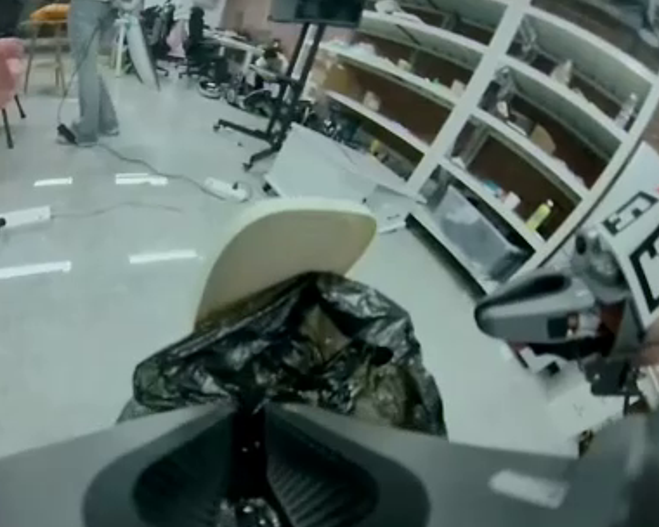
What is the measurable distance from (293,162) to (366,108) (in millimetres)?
1508

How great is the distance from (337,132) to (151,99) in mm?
1901

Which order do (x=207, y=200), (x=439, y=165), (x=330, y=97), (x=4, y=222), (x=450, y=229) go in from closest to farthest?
1. (x=4, y=222)
2. (x=207, y=200)
3. (x=450, y=229)
4. (x=439, y=165)
5. (x=330, y=97)

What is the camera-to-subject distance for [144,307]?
0.654 meters

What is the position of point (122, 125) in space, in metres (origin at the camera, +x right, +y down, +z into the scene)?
(-1.414, -1.060, 1.380)

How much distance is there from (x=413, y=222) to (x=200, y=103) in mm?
2576

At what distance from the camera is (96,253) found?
66.6 centimetres

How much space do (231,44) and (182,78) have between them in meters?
1.164

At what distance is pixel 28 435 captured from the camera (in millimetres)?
255

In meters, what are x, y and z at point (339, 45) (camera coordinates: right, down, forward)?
(0.246, -2.255, 2.394)

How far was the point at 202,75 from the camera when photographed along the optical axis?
3522mm

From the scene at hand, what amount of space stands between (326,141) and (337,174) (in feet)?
1.266

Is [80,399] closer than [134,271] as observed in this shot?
Yes

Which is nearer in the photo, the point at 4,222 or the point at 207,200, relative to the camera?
the point at 4,222

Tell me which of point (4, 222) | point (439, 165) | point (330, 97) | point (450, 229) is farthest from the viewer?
point (330, 97)

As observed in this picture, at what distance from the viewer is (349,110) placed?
2.808 meters

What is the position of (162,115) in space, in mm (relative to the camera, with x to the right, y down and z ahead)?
(-1357, -1347, 1796)

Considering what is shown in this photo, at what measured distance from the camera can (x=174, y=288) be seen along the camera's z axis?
76.1 cm

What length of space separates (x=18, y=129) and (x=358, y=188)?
2229 millimetres

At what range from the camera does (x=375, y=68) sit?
250.1cm

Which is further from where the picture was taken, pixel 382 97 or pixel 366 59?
pixel 382 97

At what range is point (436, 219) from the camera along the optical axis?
2.096 meters

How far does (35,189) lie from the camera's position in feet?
2.167
